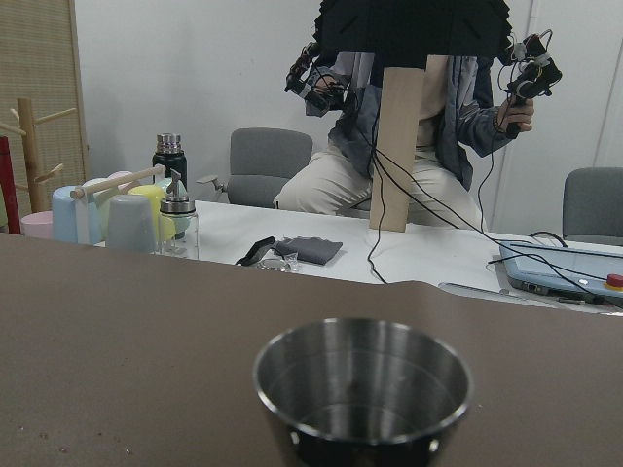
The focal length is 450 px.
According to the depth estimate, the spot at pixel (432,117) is 4.9 feet from the camera.
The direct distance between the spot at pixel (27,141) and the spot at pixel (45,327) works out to 1.9 feet.
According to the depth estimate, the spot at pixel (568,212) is 5.4 feet from the camera.
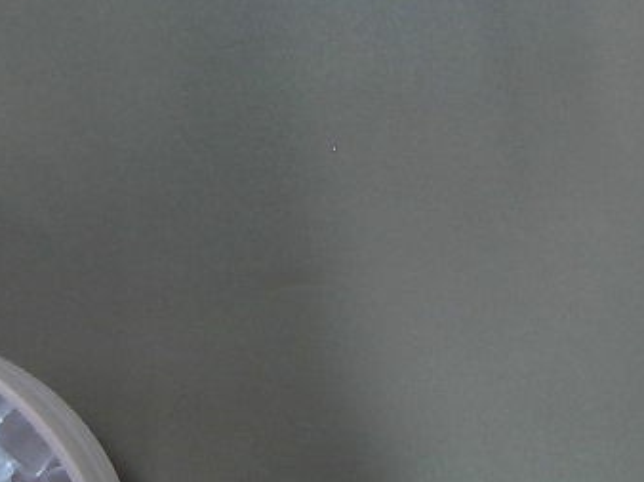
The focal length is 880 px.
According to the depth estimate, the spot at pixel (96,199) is 1.3 feet from the camera.
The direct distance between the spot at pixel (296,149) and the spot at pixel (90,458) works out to 0.5 feet.
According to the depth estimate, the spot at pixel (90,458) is 1.0 feet from the camera.
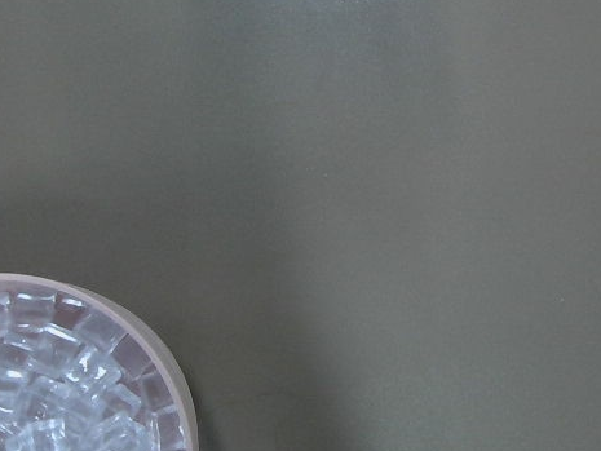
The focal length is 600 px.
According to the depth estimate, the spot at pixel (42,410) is 1.1 feet from the camera.
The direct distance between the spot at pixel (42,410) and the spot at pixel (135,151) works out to 0.6 feet.
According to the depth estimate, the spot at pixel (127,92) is 1.3 feet from the camera.
